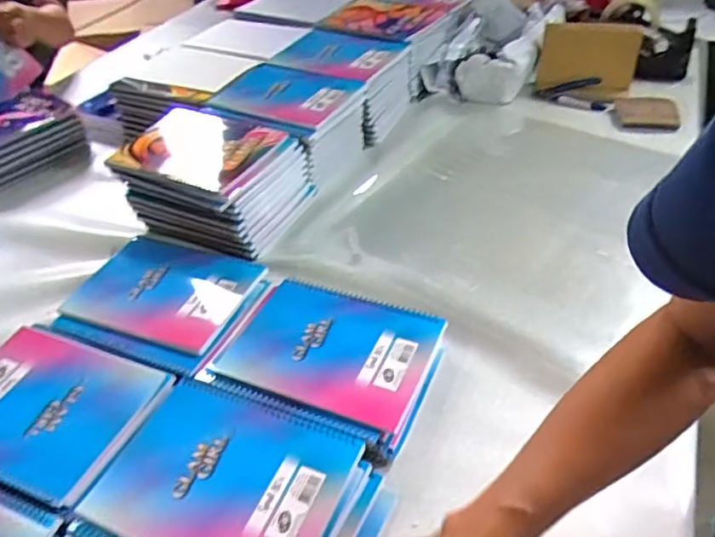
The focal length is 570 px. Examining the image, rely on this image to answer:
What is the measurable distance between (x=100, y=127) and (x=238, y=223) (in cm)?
49.6

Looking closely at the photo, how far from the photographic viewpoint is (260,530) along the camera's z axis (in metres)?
0.45

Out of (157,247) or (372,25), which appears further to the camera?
(372,25)

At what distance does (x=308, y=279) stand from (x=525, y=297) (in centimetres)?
25.9

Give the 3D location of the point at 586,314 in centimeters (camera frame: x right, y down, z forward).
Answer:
(26.0, 5.2, 64.7)

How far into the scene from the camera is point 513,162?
36.94 inches

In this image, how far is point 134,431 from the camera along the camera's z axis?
0.53 meters

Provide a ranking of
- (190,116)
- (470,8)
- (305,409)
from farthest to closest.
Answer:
(470,8) > (190,116) > (305,409)

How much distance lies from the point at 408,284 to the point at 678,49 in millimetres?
798

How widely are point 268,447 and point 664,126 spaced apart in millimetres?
837

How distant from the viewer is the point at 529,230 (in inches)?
30.93

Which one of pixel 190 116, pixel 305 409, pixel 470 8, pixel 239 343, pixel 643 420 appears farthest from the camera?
pixel 470 8

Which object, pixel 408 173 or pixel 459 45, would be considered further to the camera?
pixel 459 45

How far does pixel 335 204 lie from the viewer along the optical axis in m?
0.85

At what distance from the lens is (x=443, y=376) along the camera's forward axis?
57.6cm

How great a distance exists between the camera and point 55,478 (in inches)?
19.60

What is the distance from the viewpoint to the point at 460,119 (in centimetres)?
102.5

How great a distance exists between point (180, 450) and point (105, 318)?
0.720ft

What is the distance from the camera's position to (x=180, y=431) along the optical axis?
0.52 meters

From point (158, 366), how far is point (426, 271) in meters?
0.33

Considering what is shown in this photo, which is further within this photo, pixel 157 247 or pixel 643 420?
pixel 157 247

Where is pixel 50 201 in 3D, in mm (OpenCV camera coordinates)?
(-490, -107, 910)

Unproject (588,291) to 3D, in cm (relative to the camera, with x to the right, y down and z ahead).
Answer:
(27.5, 2.8, 67.8)
